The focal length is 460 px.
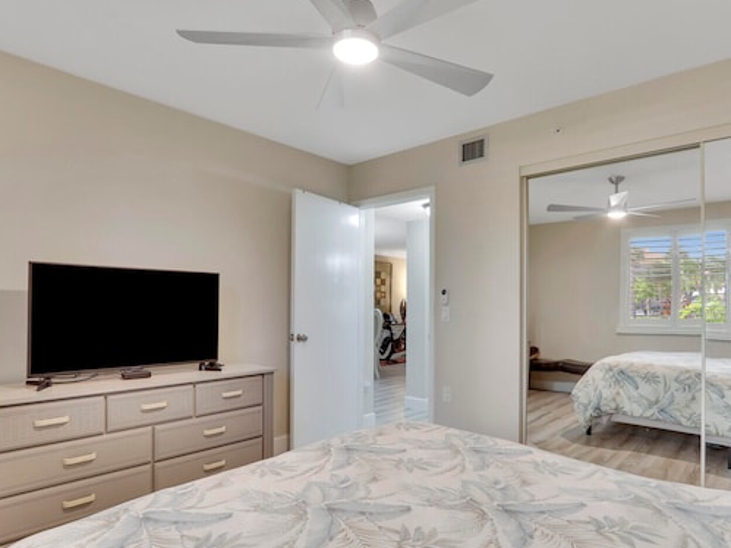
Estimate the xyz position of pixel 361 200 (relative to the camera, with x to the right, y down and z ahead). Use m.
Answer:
(-0.04, -0.71, 4.43)

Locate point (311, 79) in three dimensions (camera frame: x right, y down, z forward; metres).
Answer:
(-0.33, -1.18, 2.81)

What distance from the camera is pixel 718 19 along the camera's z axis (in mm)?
2117

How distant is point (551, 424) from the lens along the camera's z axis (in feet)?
10.8

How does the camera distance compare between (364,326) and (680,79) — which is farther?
(364,326)

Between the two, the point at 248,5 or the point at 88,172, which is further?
the point at 88,172

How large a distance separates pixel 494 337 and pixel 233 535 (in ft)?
8.51

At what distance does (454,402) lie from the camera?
11.7 feet

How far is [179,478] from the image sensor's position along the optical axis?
2.69 meters

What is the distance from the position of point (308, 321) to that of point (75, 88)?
2.21m

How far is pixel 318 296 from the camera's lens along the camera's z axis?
12.9 feet

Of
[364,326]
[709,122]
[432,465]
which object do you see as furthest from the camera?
[364,326]

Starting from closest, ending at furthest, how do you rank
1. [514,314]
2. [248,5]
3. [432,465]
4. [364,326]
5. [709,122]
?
[432,465] → [248,5] → [709,122] → [514,314] → [364,326]

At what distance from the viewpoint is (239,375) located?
2.99m

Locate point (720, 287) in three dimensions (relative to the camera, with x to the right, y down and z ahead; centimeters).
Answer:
(201, 8, 252)

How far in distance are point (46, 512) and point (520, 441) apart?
2.81 metres

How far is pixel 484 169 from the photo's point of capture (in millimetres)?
3513

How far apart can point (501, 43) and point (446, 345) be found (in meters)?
2.20

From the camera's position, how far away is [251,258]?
3.71 metres

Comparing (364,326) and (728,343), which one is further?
(364,326)

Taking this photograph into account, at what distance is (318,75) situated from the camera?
275 centimetres

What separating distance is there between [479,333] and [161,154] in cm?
262

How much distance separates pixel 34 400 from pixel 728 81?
3.94 metres
